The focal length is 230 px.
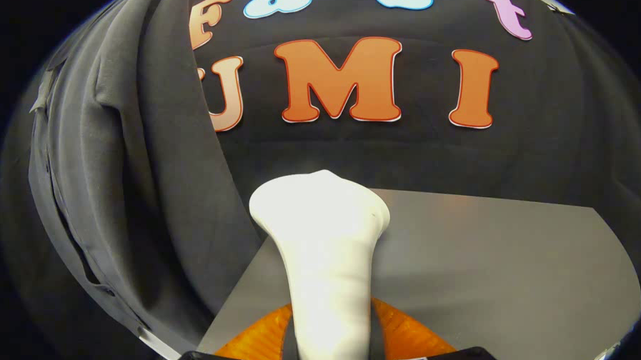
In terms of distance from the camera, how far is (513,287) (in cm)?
12.7

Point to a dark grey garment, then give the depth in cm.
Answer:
(136, 179), 10.4 cm

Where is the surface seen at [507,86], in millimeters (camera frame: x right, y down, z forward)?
(611, -401, 536)

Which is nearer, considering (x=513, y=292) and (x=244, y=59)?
(x=513, y=292)

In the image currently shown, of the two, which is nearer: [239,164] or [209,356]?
[209,356]

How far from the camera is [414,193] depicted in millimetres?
297

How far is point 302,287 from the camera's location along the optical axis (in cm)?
10.4

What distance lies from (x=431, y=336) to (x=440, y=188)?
2.694 ft

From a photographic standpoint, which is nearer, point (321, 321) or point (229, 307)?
point (321, 321)

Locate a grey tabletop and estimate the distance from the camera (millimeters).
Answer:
(501,265), 154 millimeters

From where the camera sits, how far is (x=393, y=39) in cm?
55.3

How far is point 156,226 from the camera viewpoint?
0.409 ft

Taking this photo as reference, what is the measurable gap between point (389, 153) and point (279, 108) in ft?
1.316

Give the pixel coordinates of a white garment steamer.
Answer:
[326,265]

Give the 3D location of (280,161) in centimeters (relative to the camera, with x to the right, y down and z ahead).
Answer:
(-14.6, -7.8, 84.5)

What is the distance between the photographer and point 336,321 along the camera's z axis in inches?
3.47

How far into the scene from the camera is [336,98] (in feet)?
2.257

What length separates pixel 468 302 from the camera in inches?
5.00

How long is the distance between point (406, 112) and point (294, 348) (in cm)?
74.1

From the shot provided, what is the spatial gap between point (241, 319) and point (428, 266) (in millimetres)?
161
